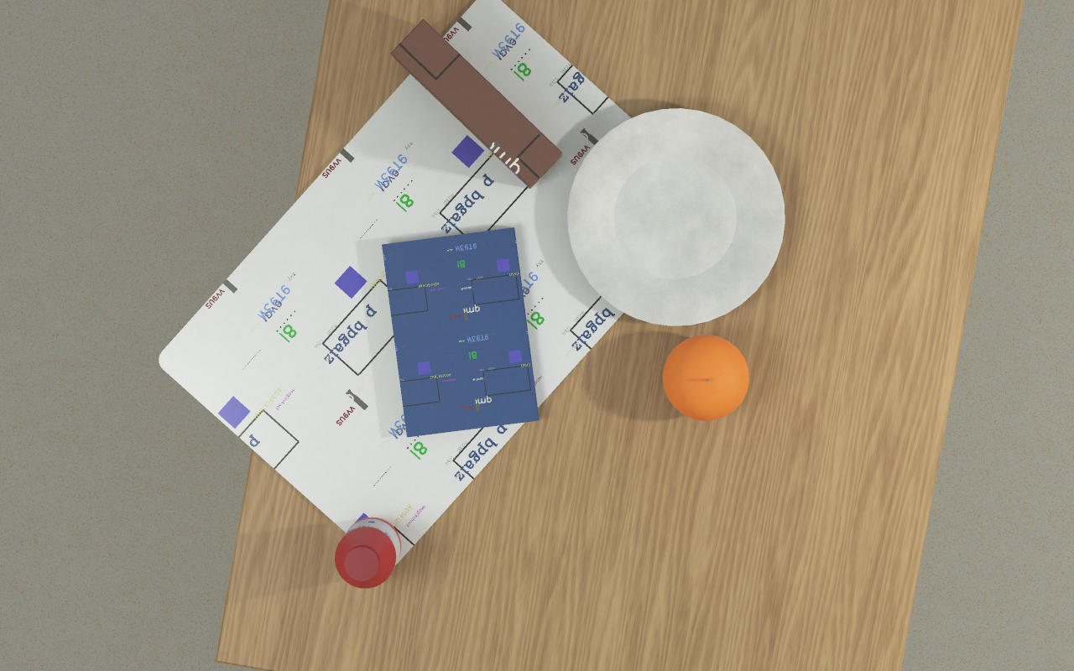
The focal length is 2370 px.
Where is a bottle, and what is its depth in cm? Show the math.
Position in the image: (367, 553)
Opposite edges: (343, 536), (393, 569)
Apparent size = √((393 - 343)² + (569 - 536)²) = 60 px
Real size ≈ 5.3 cm
Distance = focal length × real size / apparent size = 2370 × 5.3 / 60 = 209.3 cm
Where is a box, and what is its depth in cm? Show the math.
Position in the image: (477, 103)
Opposite edges: (406, 36), (546, 171)
Apparent size = √((546 - 406)² + (171 - 36)²) = 194 px
Real size ≈ 17.1 cm
Distance = focal length × real size / apparent size = 2370 × 17.1 / 194 = 208.9 cm
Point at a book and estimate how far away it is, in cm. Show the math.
Position in the image: (461, 332)
Opposite edges: (448, 235), (473, 428)
Apparent size = √((473 - 448)² + (428 - 235)²) = 195 px
Real size ≈ 17.8 cm
Distance = focal length × real size / apparent size = 2370 × 17.8 / 195 = 216.3 cm
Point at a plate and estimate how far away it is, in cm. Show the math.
Position in the image: (675, 216)
Opposite edges: (568, 223), (784, 210)
Apparent size = √((784 - 568)² + (223 - 210)²) = 216 px
Real size ≈ 19.7 cm
Distance = focal length × real size / apparent size = 2370 × 19.7 / 216 = 216.2 cm
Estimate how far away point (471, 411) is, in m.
2.175
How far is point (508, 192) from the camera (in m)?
2.183
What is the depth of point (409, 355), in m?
2.174
